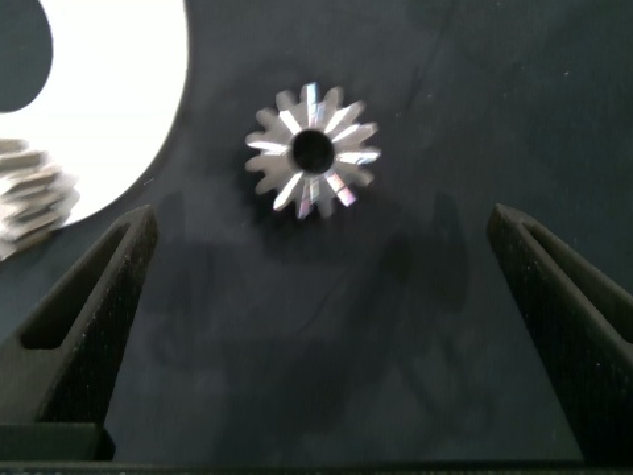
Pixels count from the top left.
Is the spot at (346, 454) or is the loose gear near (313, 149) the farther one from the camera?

spot at (346, 454)

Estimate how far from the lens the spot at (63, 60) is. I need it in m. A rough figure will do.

0.14

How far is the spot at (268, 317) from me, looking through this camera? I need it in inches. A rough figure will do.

7

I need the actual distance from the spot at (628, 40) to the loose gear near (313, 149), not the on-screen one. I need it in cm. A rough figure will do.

12

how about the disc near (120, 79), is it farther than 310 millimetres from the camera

Nope.

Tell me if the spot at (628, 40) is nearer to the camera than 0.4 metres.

Yep.

